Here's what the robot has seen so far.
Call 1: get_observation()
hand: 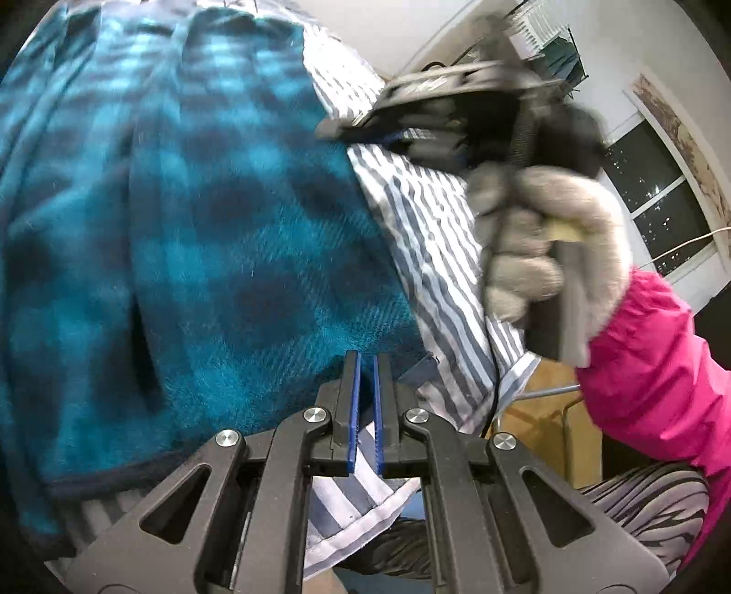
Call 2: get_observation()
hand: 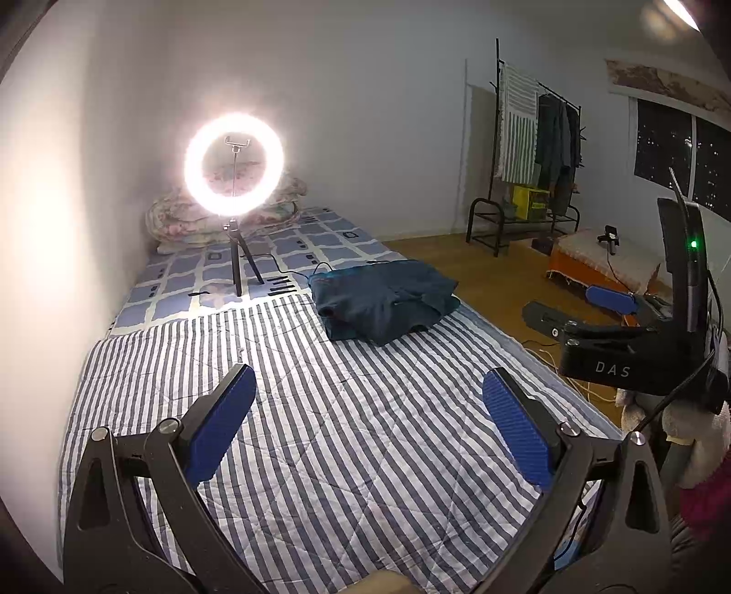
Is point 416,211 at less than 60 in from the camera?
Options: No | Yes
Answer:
No
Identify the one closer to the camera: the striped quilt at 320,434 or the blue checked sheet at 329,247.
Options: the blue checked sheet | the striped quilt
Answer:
the striped quilt
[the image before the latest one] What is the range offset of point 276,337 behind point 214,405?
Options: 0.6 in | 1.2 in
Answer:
1.2 in
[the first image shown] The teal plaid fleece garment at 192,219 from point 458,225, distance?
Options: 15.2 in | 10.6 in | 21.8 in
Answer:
10.6 in
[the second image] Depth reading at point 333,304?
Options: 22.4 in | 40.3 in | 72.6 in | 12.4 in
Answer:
22.4 in
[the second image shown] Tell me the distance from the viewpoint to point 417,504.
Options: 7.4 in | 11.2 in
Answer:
11.2 in
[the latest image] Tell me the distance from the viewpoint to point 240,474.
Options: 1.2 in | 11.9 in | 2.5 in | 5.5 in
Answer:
11.9 in
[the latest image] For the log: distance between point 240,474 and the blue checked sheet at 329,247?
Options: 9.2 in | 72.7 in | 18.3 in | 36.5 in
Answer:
36.5 in
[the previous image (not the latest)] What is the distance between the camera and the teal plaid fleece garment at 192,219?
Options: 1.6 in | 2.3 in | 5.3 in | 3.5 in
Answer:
5.3 in
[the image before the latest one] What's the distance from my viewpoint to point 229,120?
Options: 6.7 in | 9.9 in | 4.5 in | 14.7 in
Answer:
6.7 in
